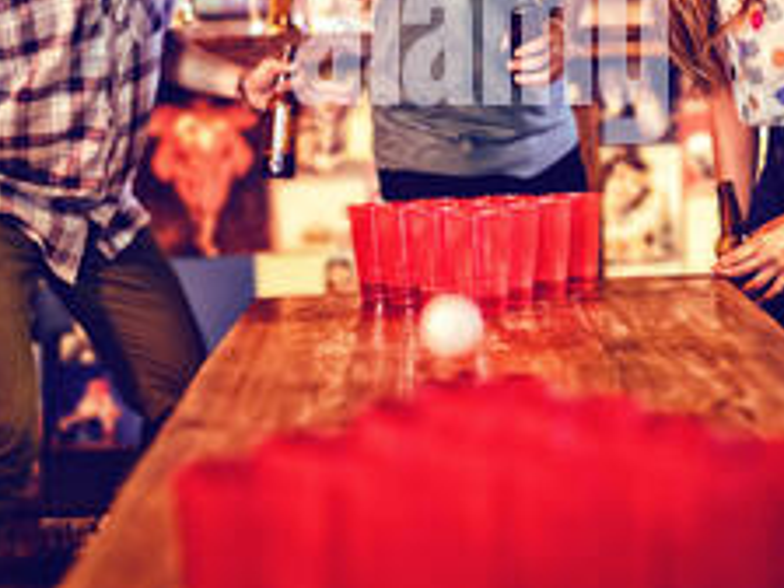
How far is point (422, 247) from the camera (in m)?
2.146
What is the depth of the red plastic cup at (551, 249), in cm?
221.5
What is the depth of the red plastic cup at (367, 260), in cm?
218.6
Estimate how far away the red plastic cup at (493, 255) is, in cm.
213.9
